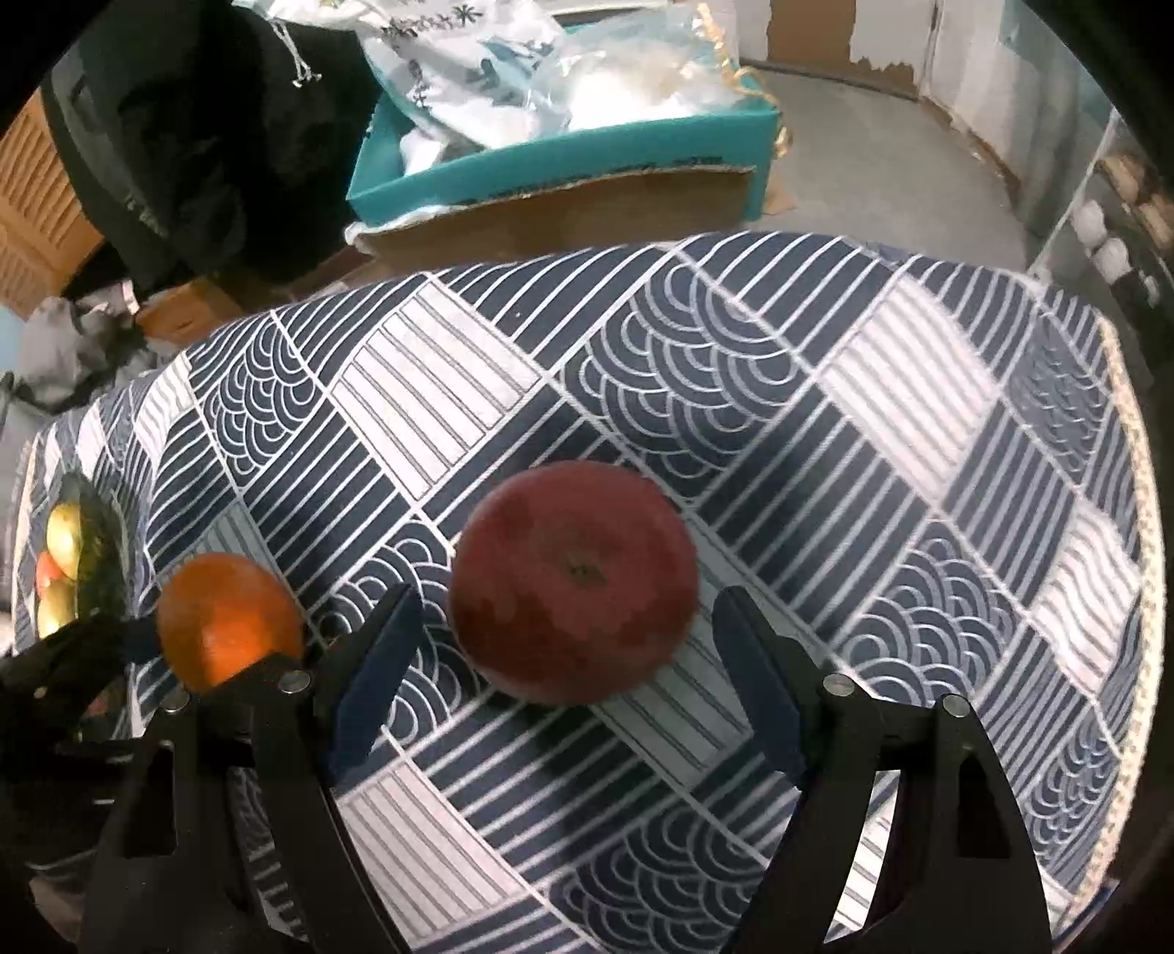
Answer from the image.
Q1. how wide the dark red apple is?
A. 62 millimeters B. 281 millimeters C. 132 millimeters
A1. A

Q2. Where along the depth axis is the orange at (221, 614), counting from the camera?
A. 233 millimeters B. 935 millimeters C. 467 millimeters D. 116 millimeters
A2. D

Q3. Between the dark red apple at (572, 591) and the orange at (221, 614), what's the distance?
A. 123 millimeters B. 69 millimeters
A3. A

Q4. Which is at a greater distance from the camera, the teal box or the dark red apple?
A. the dark red apple B. the teal box
A4. B

